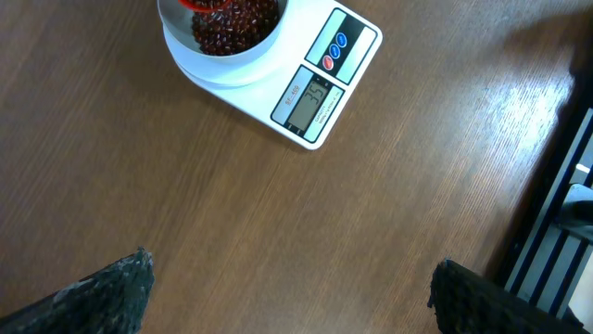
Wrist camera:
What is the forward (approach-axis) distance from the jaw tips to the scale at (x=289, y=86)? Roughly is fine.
About 26 cm.

